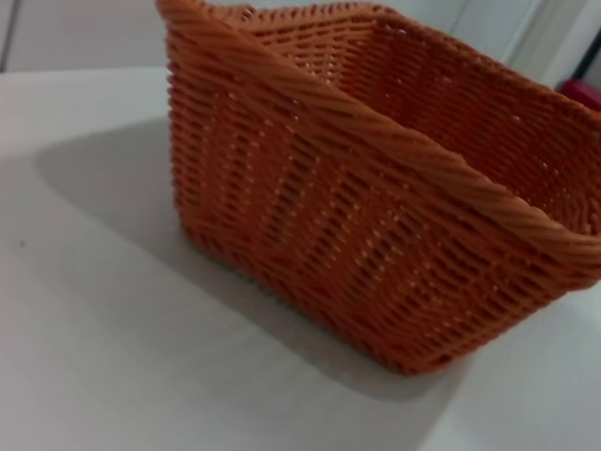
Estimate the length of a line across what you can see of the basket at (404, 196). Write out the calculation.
Physical size ≈ 17.6 cm
Edge pixels: (170, 72), (586, 287)
Size in the image = √((586 - 170)² + (287 - 72)²) = 468 px
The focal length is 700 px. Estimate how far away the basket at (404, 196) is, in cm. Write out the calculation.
Distance = focal length · physical size / size in the image = 700 · 17.6 / 468 = 26.3 cm
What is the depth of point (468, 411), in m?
0.302
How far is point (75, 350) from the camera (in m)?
0.237
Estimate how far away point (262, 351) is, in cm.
27.8
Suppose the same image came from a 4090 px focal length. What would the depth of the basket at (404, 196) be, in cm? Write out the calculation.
Distance = focal length · physical size / size in the image = 4090 · 17.6 / 468 = 153.8 cm
